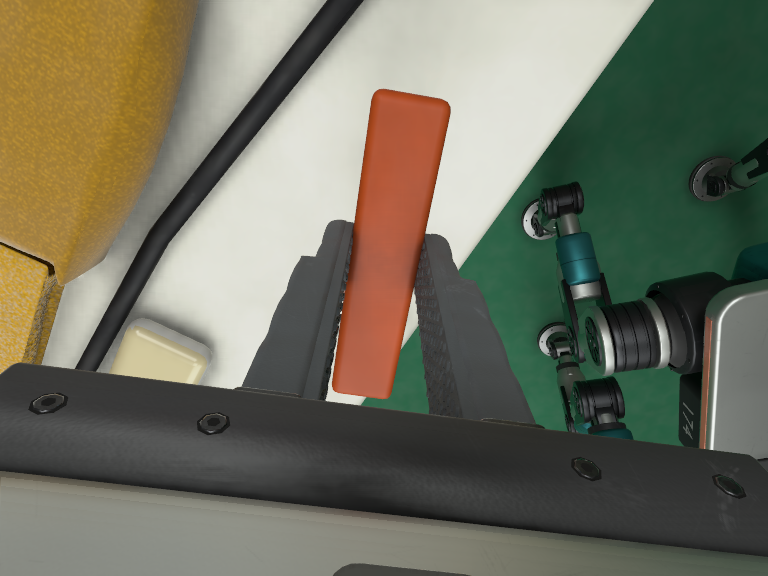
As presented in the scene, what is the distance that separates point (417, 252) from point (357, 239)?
26 millimetres

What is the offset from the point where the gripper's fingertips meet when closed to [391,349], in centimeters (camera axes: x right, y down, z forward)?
(0.3, 4.4, 0.8)

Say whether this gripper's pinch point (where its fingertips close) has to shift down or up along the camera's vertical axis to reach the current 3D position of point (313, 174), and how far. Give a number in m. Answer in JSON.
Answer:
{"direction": "up", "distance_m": 0.064}

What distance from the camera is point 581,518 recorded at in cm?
6.5

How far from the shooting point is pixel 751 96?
3.226ft

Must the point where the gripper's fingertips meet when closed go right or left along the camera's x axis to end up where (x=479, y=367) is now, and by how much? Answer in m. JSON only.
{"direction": "right", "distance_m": 0.023}

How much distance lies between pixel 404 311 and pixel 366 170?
64mm

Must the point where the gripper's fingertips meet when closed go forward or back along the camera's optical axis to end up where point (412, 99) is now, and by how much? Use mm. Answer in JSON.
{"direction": "back", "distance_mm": 38}

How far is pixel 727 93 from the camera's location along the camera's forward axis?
38.63 inches

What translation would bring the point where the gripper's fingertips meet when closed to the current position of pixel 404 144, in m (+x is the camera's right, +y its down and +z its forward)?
(0.007, -0.038, -0.032)

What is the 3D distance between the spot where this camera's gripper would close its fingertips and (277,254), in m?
0.17

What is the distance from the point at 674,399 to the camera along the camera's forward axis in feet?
4.37

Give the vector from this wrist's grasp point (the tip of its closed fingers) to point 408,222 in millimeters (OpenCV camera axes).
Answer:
(10, -11, -19)

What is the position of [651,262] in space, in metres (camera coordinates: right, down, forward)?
(0.659, -0.063, 1.149)

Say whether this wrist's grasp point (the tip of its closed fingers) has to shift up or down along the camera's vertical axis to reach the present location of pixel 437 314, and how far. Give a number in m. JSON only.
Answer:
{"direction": "down", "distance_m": 0.024}

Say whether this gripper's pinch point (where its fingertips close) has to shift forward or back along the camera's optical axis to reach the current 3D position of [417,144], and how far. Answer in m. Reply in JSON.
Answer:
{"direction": "back", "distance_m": 0.032}

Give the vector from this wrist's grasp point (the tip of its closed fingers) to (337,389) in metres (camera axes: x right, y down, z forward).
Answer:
(-0.023, 0.065, 0.019)

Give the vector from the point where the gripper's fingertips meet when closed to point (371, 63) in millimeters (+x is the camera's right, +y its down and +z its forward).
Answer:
(-8, -127, 90)

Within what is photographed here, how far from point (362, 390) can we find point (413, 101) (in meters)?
0.13

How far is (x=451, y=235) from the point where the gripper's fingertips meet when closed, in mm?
149
